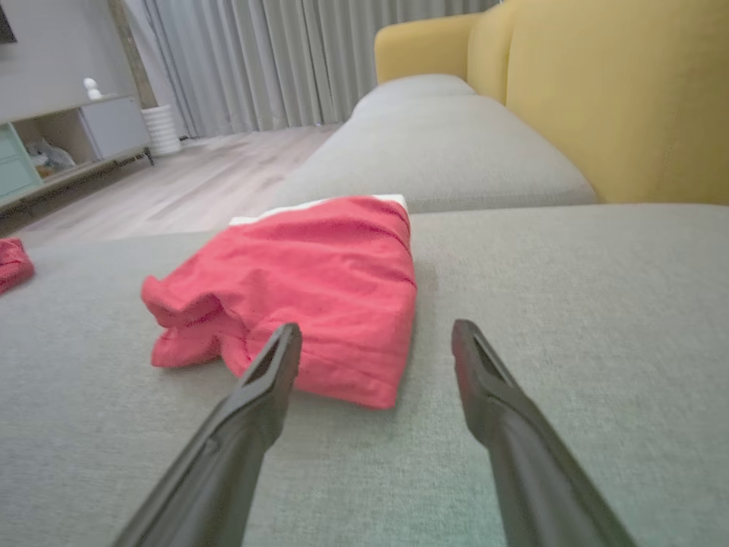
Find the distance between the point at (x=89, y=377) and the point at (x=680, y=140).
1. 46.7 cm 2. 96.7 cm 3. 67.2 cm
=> 3
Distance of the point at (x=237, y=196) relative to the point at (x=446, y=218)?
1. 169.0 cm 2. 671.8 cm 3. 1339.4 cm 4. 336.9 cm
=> 1
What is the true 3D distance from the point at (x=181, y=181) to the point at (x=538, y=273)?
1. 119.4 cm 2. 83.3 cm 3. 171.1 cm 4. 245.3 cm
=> 4
